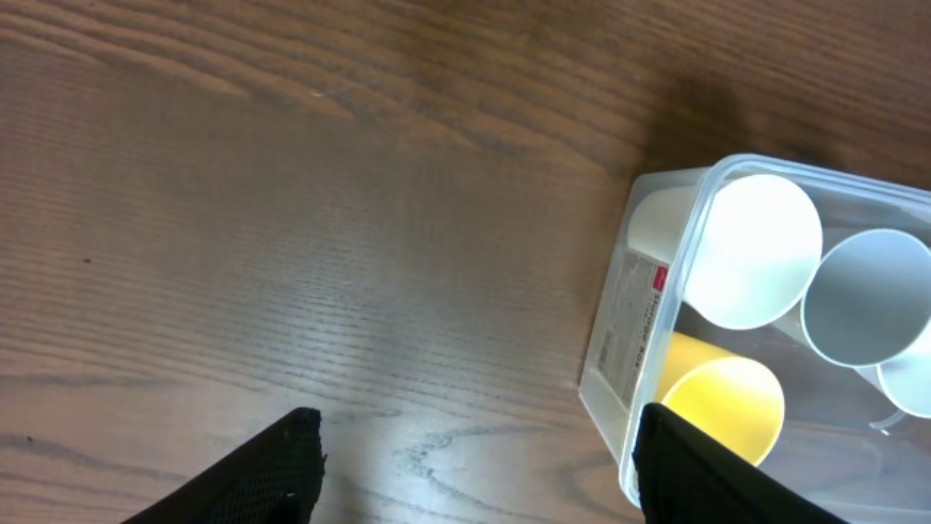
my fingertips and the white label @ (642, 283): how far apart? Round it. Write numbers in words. nineteen centimetres
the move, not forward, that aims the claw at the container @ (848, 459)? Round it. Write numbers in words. right by thirty-one centimetres, then down by twenty-four centimetres
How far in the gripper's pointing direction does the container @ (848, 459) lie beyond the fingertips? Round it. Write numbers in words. twenty centimetres
